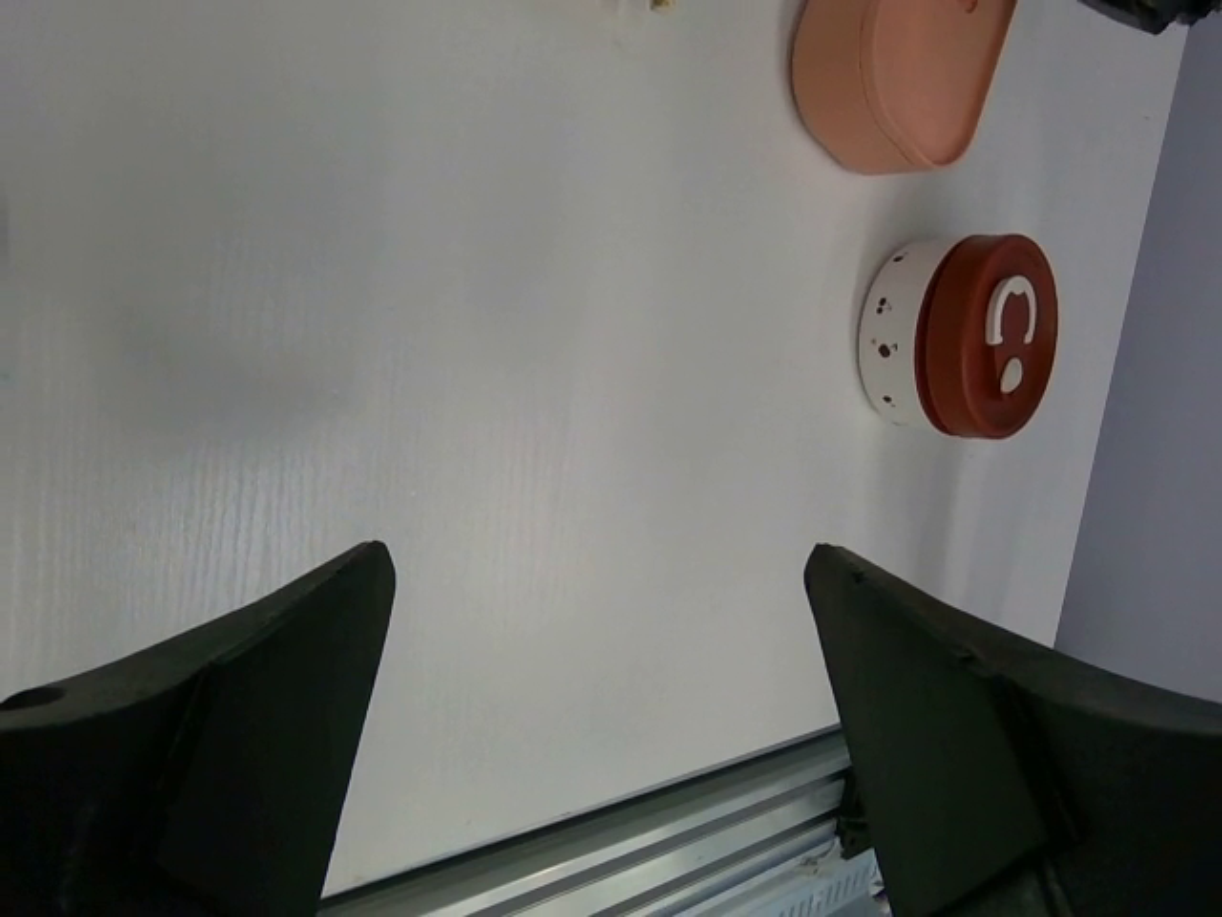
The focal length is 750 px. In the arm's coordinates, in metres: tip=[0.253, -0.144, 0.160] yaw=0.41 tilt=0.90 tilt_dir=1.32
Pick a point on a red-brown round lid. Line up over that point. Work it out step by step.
Red-brown round lid: at (990, 323)
Where the gripper would land: (351, 451)
Offset right in the image ≈ 0.324 m
Offset up in the image ≈ 0.048 m
Image right, in the arm's axes = (cos(yaw), sin(yaw)) = (cos(0.41), sin(0.41)) = (0.917, 0.399)
Image up, in the arm's axes = (-sin(yaw), cos(yaw)) = (-0.399, 0.917)
Move = offset right × image right + offset up × image up = 0.324 × (0.917, 0.399) + 0.048 × (-0.399, 0.917) = (0.278, 0.173) m
Goal = tip + move = (0.253, -0.144) + (0.278, 0.173) = (0.531, 0.029) m
Distance to move = √(0.278² + 0.173²) = 0.327 m
Lined up already (within 0.02 m)? 0.327 ≥ 0.02, so no
